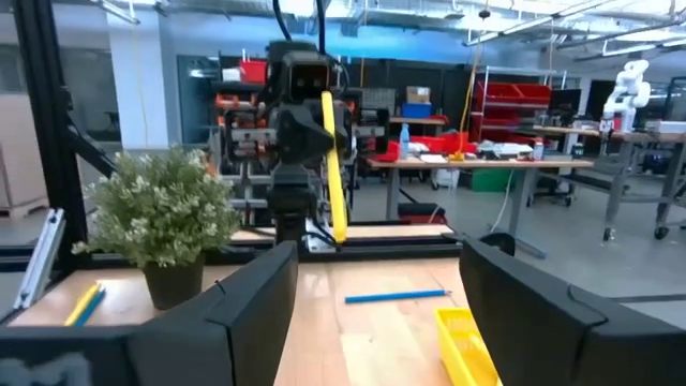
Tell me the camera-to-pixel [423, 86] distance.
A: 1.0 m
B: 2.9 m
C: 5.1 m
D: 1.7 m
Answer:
C
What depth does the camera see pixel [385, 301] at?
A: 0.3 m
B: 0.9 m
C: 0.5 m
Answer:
C
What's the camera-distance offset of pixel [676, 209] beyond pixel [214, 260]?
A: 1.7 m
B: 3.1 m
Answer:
B
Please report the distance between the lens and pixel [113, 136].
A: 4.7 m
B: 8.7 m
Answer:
A
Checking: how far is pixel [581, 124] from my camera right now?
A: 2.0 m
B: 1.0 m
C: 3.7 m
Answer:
C
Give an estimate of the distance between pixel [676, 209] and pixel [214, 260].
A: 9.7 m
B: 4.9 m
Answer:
B
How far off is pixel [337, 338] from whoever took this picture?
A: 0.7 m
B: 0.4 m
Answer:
B
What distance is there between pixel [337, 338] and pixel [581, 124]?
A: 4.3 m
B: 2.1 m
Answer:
A
